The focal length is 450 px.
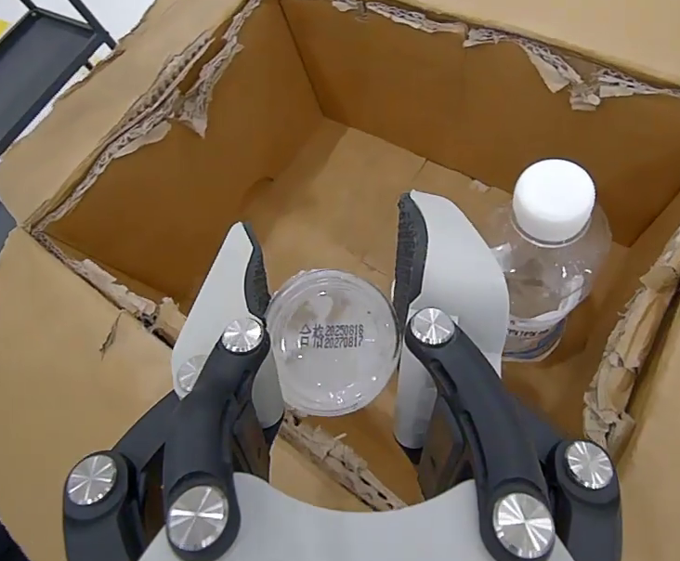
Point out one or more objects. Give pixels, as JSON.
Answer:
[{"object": "clear water bottle", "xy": [551, 262]}, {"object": "white bottle", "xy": [333, 341]}]

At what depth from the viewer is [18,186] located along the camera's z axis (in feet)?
0.91

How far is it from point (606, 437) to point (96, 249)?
0.30 metres

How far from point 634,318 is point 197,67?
288 mm

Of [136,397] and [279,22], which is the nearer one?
[136,397]

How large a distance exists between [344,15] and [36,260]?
0.24 m

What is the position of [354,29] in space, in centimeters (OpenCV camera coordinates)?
(0.4, -17.2, 29.2)

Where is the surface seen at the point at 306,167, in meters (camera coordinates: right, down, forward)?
(-0.039, -0.101, 0.410)

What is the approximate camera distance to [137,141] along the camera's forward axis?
0.28m

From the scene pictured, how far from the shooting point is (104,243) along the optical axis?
301 millimetres

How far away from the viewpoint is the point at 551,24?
0.739 feet

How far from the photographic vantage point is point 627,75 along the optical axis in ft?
0.69

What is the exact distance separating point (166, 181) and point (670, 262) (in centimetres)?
30.1

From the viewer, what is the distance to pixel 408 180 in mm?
384

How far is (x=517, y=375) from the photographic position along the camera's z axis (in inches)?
13.02

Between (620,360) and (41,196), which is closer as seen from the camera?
(620,360)

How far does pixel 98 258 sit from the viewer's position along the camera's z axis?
0.998 feet
